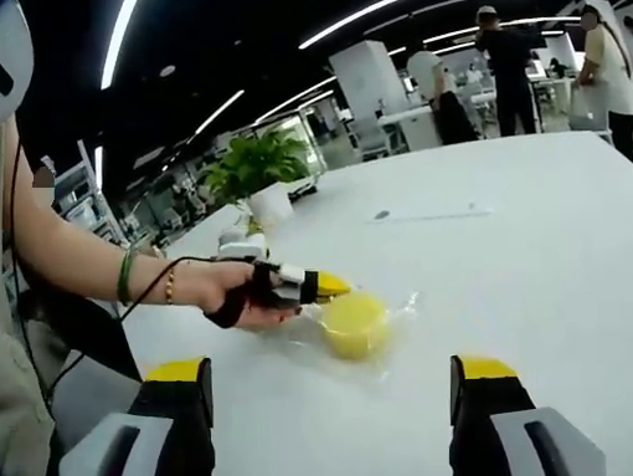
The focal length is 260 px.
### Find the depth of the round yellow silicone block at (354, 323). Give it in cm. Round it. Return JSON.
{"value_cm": 28}

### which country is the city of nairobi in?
kenya

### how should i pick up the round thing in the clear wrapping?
grip it gently around its sides

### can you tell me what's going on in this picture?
someone wearing a device on their hand is reaching for a round yellow object in clear plastic on a white table, with a plant and people in an office behind.

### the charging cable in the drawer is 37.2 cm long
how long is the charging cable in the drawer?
37.2 cm

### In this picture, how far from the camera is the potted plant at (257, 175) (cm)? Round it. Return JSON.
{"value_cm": 83}

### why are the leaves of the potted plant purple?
they aren't purple, they're green

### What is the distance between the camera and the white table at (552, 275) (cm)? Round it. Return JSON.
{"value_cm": 22}

